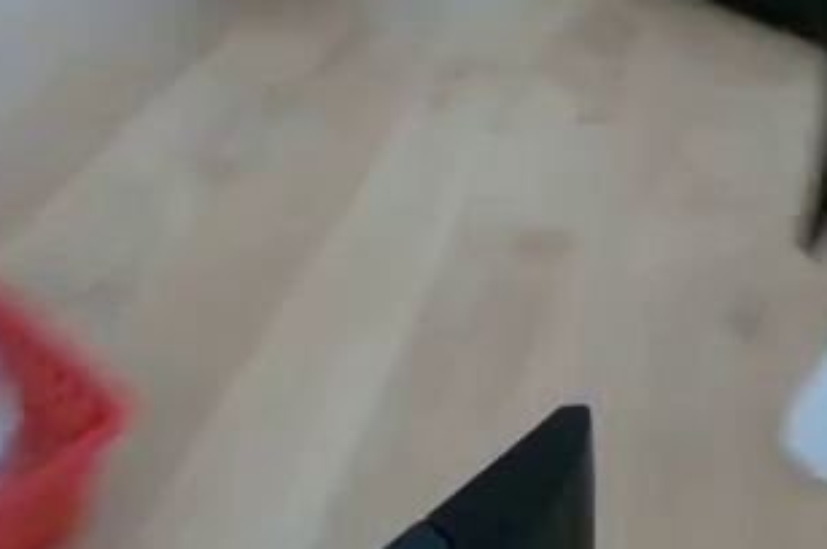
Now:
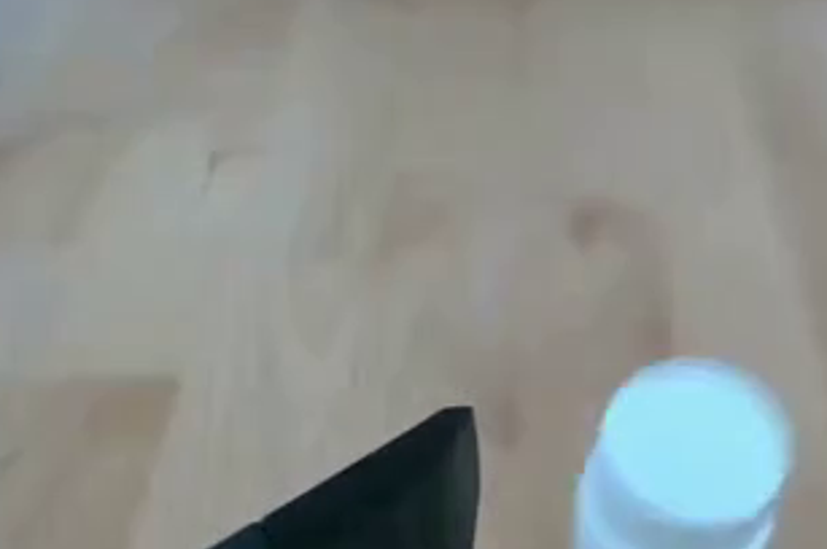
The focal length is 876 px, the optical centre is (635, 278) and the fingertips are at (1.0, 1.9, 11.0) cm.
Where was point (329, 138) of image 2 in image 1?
[649, 126]
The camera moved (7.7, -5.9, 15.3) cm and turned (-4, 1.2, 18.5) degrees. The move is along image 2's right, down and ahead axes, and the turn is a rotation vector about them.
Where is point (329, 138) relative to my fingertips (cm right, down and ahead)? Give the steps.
Same point in image 1: (649, 126)
Lens distortion: small
Corrected for the turn = (649, 126) rotated by (4, -1.2, -18.5) degrees = (571, 70)
Parallax in x = 571 - 329 = 242 px
Pixels from centre = 571 - 635 = -64 px
Depth = (focal length × move right - pixels from centre × move ahead) / parallax = (876 × 7.7 - (-64) × 15.3) / 242 = (6745.2 - (-979.2)) / 242 = 7724.4 / 242 = 31.9 cm
Right of the camera = (x - centre x) × depth / focal length = (329 - 635) × 31.9 / 876 = -11.1 cm
Down from the camera = (y - centre y) × depth / focal length = (138 - 278) × 31.9 / 876 = -5.1 cm
Offset = (right, down, depth) - fingertips = (-11.1, -5.1, 31.9) - (1.0, 1.9, 11.0) = (-12.1, -7.0, 20.9) cm
Between the fingers? no
